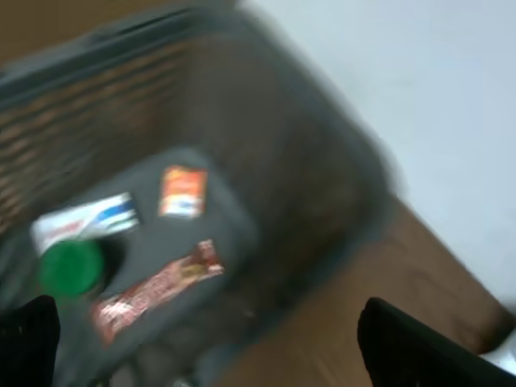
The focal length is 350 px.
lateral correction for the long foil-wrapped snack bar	left: 75mm
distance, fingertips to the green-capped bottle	339mm
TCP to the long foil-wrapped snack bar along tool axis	301mm
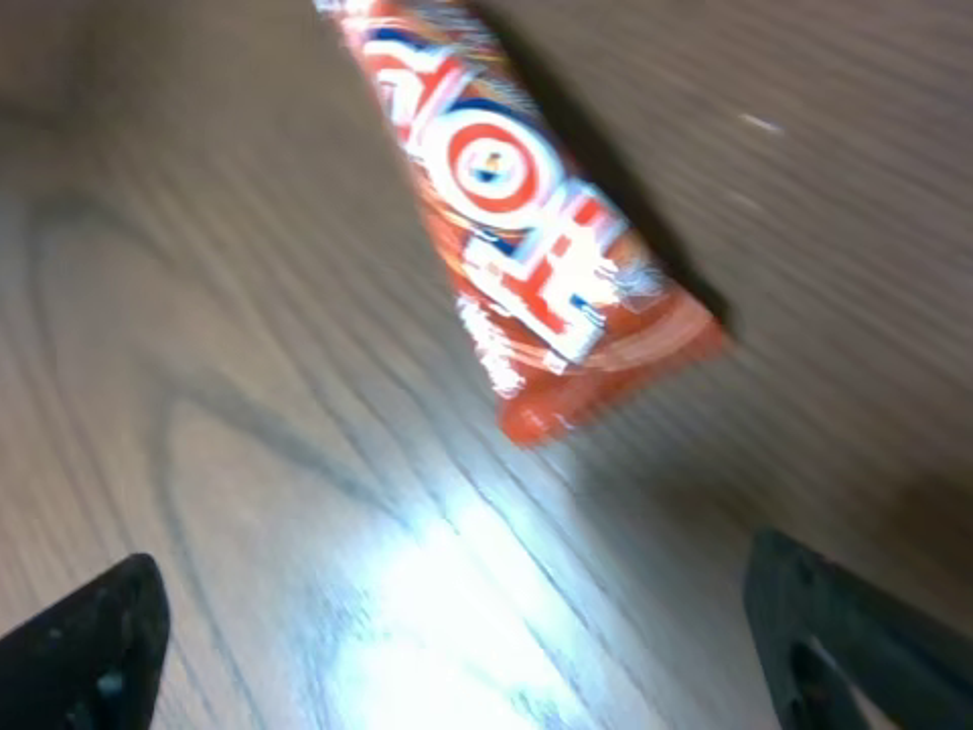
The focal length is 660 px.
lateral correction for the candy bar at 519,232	right: 17mm
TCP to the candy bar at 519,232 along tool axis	73mm
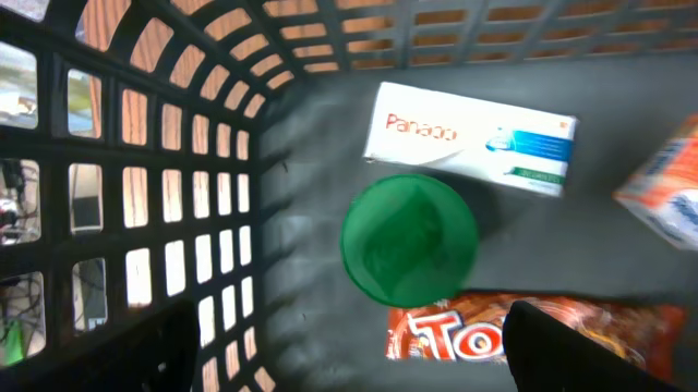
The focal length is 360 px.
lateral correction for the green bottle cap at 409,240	right: 27mm
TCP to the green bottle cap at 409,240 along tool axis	66mm
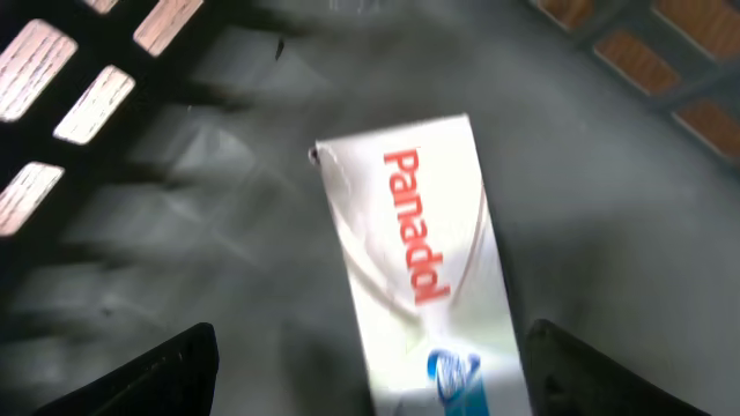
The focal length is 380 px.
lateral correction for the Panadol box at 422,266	right: 19mm
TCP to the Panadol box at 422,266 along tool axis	43mm
